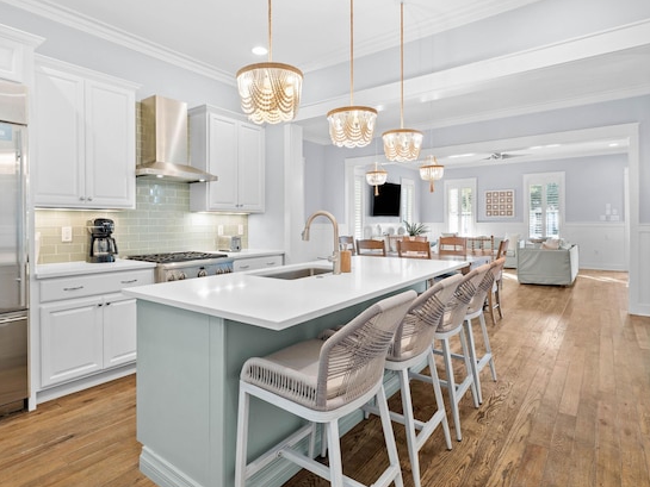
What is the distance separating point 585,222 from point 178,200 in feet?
31.9

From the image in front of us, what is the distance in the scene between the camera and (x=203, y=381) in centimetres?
170

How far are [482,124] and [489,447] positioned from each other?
213 inches

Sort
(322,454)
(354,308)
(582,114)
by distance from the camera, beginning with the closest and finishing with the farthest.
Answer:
(322,454) < (354,308) < (582,114)

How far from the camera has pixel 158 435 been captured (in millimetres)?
1925

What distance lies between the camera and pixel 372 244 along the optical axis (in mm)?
5795

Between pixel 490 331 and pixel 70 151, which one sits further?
pixel 490 331

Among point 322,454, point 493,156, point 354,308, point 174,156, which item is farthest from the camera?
point 493,156

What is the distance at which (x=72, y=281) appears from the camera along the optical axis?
111 inches

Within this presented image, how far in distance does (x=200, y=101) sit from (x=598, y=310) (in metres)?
5.77

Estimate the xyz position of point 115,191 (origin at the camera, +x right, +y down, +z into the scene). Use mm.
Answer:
(-1782, -447, 3346)

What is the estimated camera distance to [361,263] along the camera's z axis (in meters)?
3.03

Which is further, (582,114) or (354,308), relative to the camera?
(582,114)

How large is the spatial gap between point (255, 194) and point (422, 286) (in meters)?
2.31

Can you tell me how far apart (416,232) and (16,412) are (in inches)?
380

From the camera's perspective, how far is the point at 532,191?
10.5 m

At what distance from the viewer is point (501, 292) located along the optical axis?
22.7 ft

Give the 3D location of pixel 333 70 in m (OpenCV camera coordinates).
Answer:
(0.09, -1.86, 4.24)

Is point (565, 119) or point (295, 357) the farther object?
point (565, 119)

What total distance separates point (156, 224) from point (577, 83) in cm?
528

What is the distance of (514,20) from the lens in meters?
3.15

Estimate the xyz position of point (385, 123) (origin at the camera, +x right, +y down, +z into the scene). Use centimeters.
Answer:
(104, -207, 682)

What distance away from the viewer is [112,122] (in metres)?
3.29
